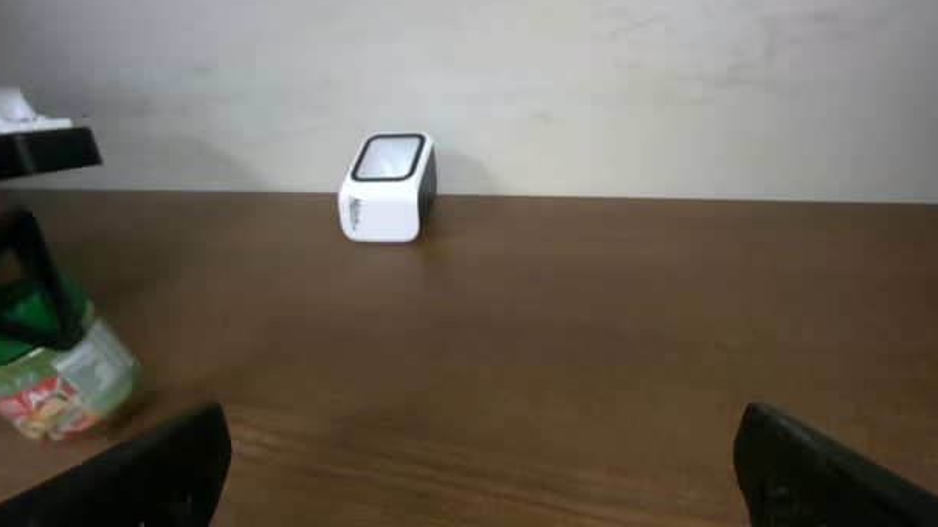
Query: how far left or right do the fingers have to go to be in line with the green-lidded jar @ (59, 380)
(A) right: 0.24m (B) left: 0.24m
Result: B
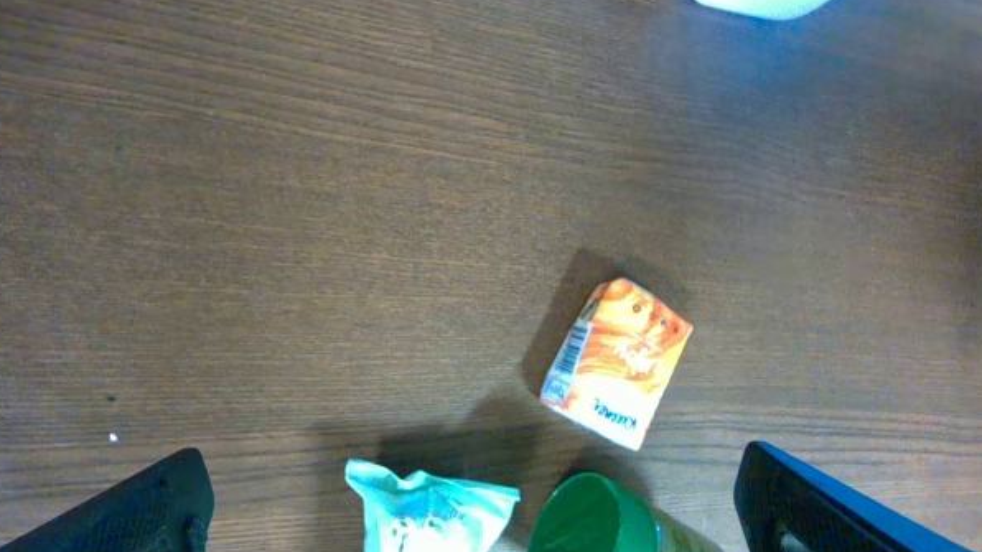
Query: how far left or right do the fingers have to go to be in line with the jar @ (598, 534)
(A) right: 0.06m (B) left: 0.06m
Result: A
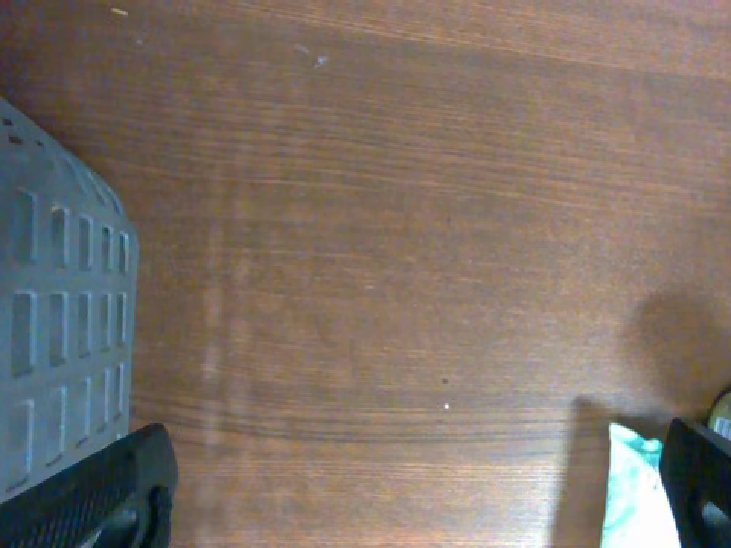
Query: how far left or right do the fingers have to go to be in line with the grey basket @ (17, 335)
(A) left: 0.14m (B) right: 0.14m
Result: A
